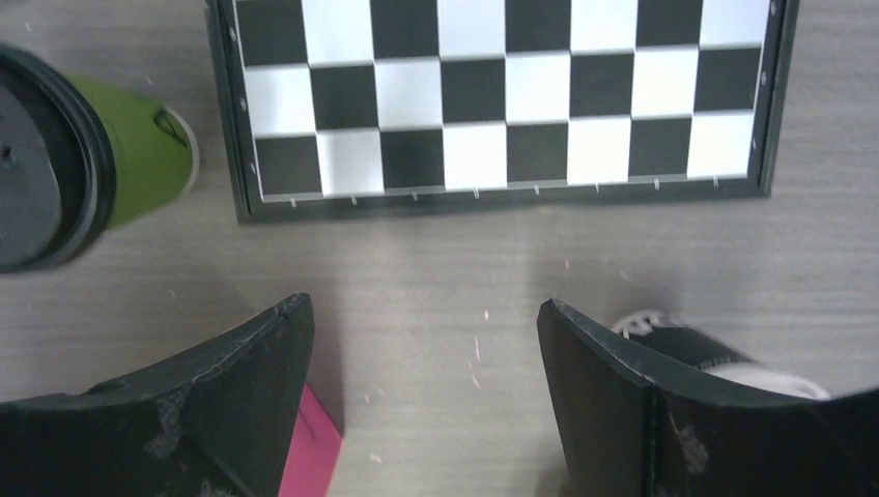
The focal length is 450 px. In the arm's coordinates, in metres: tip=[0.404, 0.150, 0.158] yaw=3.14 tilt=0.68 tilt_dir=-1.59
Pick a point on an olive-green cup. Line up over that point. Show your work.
Olive-green cup: at (98, 149)
Where the gripper would land: (425, 238)
Error right in the image: about -0.123 m
Error up in the image: about 0.053 m
Image right, in the arm's axes = (cos(yaw), sin(yaw)) = (cos(3.14), sin(3.14)) = (-1.000, 0.002)
Image up, in the arm's axes = (-sin(yaw), cos(yaw)) = (-0.002, -1.000)
Move = error right * image right + error up * image up = -0.123 * (-1.000, 0.002) + 0.053 * (-0.002, -1.000) = (0.123, -0.053) m
Goal = tip + move = (0.404, 0.150) + (0.123, -0.053) = (0.527, 0.097) m
Length of the move = sqrt(0.123^2 + (-0.053)^2) = 0.134 m
Lined up already (within 0.02 m)? 0.134 >= 0.02, so no
